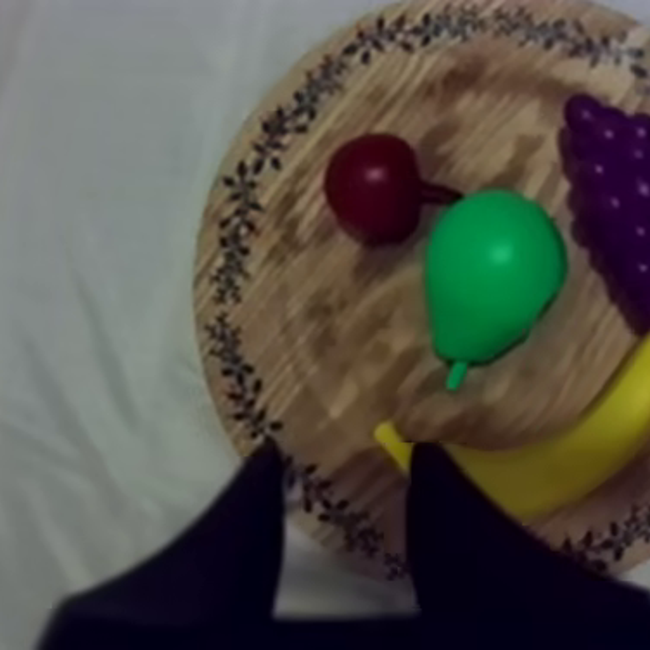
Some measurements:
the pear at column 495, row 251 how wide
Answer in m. Approx. 0.071 m.
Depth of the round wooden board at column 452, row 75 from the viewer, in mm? Approx. 340 mm.
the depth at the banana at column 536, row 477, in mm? Approx. 293 mm.
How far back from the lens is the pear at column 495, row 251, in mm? Approx. 276 mm.
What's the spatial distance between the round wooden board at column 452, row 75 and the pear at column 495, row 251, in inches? Approx. 4.9 in.
